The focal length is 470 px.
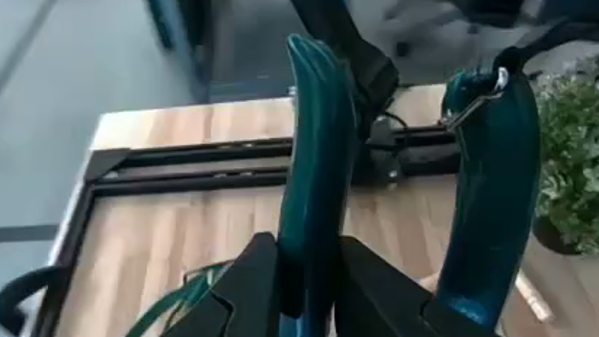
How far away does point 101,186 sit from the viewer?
648mm

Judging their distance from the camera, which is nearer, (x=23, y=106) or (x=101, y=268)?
(x=101, y=268)

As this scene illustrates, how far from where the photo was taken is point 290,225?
9.8 centimetres

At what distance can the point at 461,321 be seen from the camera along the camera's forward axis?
0.224 feet

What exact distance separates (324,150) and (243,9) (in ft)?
8.186

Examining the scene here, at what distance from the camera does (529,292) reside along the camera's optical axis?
50.9 centimetres

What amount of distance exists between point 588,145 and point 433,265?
207 mm

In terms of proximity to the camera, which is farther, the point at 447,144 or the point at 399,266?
the point at 447,144

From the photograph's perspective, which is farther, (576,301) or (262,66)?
(262,66)

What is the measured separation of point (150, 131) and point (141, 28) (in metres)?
2.122

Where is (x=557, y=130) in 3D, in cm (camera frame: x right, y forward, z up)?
(23.1, 44.3, 3.4)

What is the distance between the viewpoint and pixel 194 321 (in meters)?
0.065

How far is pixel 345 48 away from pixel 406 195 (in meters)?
0.214

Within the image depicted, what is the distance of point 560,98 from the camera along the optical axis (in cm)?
45.2

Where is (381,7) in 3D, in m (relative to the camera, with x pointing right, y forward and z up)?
(0.394, 2.360, 0.783)

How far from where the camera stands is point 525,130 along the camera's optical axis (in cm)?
11.7

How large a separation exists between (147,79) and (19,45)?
0.964 metres

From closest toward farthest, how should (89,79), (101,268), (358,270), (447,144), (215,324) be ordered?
(215,324) < (358,270) < (101,268) < (447,144) < (89,79)

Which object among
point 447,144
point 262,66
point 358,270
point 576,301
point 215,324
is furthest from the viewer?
point 262,66

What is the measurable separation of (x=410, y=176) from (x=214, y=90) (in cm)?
150.3

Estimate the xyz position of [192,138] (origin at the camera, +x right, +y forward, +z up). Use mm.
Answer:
(-165, 713, 45)

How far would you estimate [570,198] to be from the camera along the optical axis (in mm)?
442

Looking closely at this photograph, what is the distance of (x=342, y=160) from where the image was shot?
0.317ft
